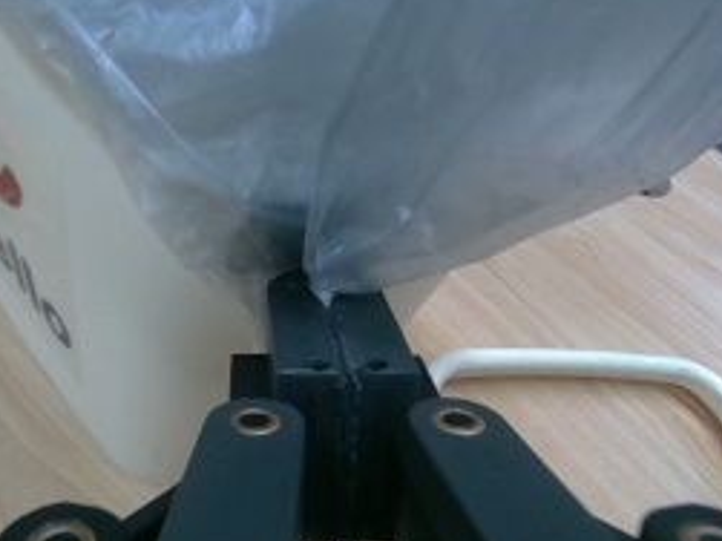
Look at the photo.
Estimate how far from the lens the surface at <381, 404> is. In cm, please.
Roughly 8.1 cm.
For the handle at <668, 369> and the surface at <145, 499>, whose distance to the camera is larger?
The handle at <668, 369>.
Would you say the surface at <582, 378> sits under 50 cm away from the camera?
Yes.
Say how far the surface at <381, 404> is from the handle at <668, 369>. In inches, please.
Roughly 10.0 in.
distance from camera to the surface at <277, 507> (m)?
Roughly 0.056 m.
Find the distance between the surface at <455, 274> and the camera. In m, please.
Roughly 0.305 m.
